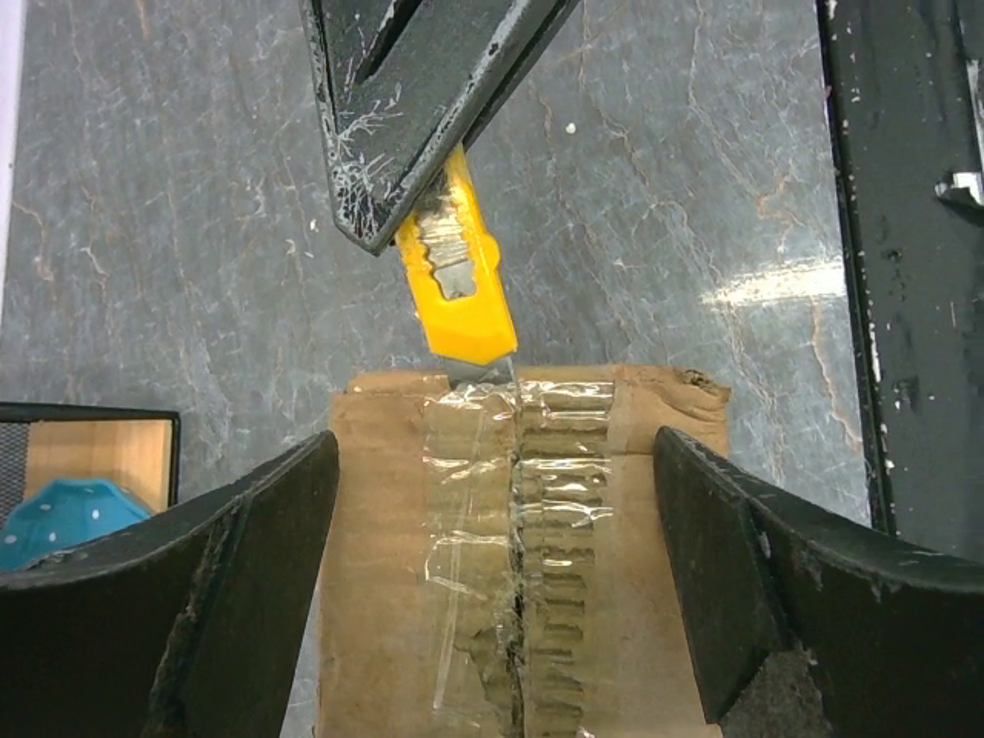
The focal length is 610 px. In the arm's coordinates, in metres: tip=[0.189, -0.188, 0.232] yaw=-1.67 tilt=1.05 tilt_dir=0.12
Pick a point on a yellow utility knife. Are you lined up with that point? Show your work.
Yellow utility knife: at (449, 252)
Where the gripper would land if lowered straight down: (496, 446)
Offset right in the image: about -0.008 m
Offset up in the image: about 0.047 m
Image right, in the arm's axes = (cos(yaw), sin(yaw)) = (cos(-1.67), sin(-1.67)) = (-0.099, -0.995)
Image up, in the arm's axes = (-sin(yaw), cos(yaw)) = (0.995, -0.099)
Move = offset right * image right + offset up * image up = -0.008 * (-0.099, -0.995) + 0.047 * (0.995, -0.099) = (0.048, 0.003) m
Target = tip + move = (0.189, -0.188) + (0.048, 0.003) = (0.237, -0.185) m
Length of the move = sqrt(0.048^2 + 0.003^2) = 0.048 m
Lined up (within 0.02 m)? 0.048 >= 0.02, so no
